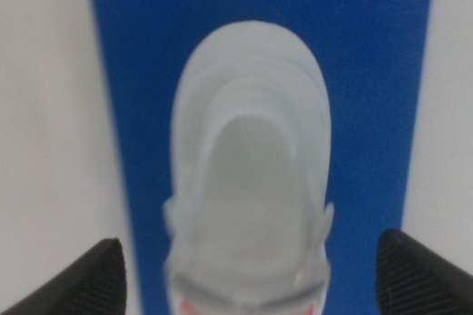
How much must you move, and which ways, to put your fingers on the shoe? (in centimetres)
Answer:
Estimate: 0.1 centimeters to the left, 1.0 centimeters up and 5.3 centimeters forward.
